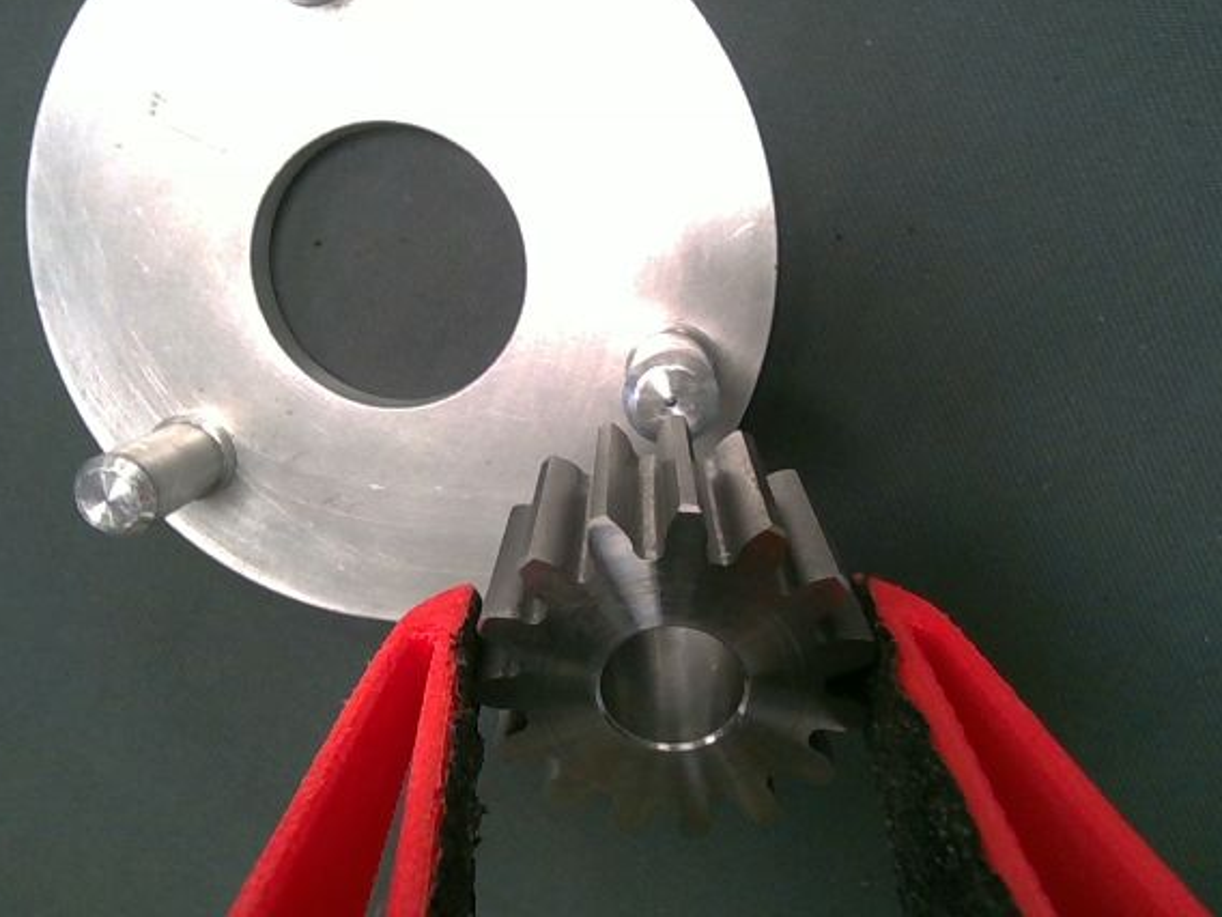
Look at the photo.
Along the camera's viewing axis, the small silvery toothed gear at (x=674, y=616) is 8 centimeters out.
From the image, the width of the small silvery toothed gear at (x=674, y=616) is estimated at 4 centimeters.
